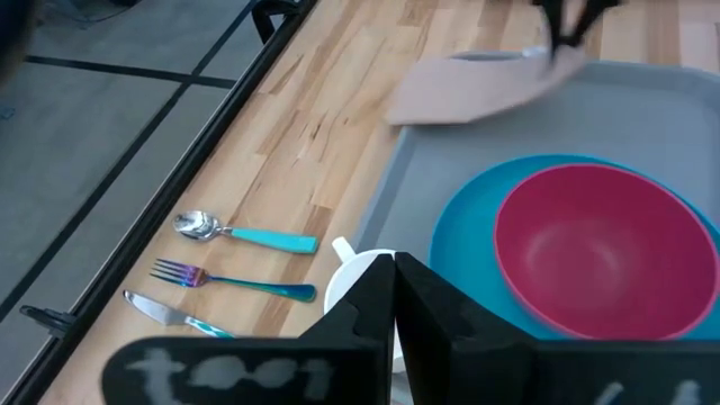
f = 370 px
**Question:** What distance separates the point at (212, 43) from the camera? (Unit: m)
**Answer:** 2.36

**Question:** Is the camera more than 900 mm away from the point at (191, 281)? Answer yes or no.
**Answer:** No

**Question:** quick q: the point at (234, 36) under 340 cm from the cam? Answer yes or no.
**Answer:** Yes

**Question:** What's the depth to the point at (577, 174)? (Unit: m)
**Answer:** 0.32

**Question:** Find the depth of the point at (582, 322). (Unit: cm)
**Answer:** 31

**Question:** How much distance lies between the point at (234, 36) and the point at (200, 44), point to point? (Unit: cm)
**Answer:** 24

